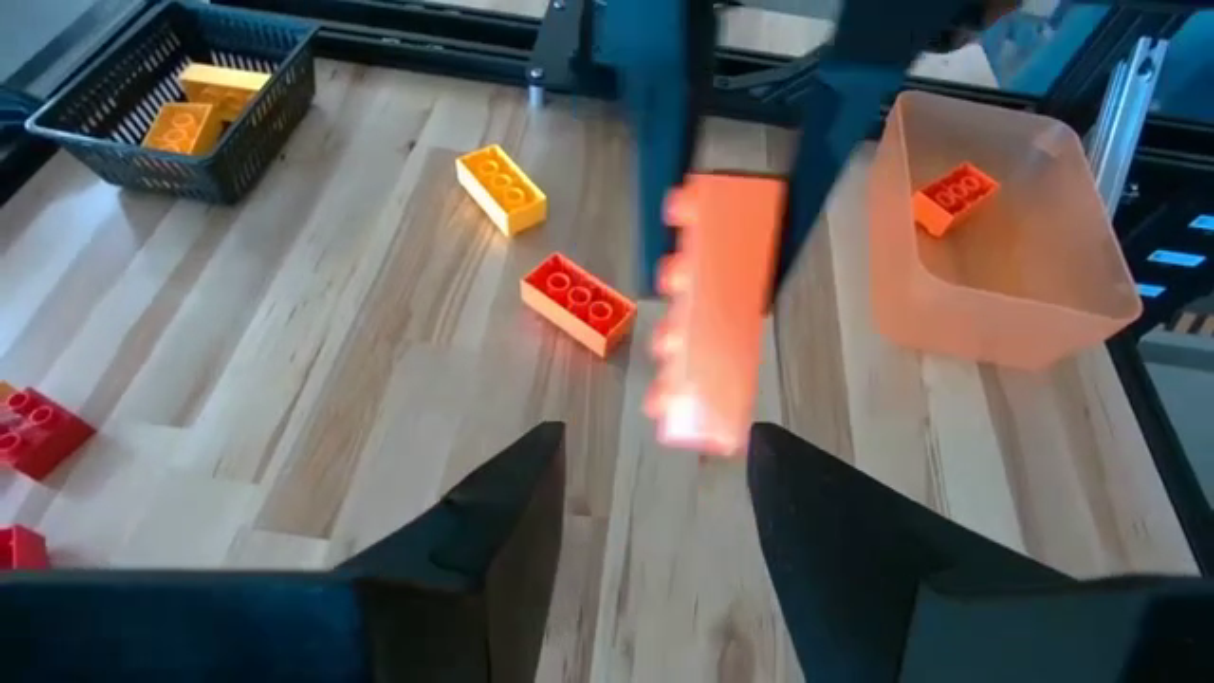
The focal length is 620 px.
Question: To separate the yellow block seen at <220, 86> from the orange block seen at <583, 306> by inserting the gripper between them, on which side of the yellow block seen at <220, 86> does it enter in the image, right or left?
Options: right | left
Answer: right

Question: If the orange block seen at <583, 306> were moved halfway toward the red block seen at <44, 433>, would it then be right of the red block seen at <44, 433> in the camera's view?
Options: no | yes
Answer: yes

Question: Reading the photo left to right like a line of English text, do you come to the red block seen at <44, 433> before or after the photo's centre?
Options: before | after
Answer: before

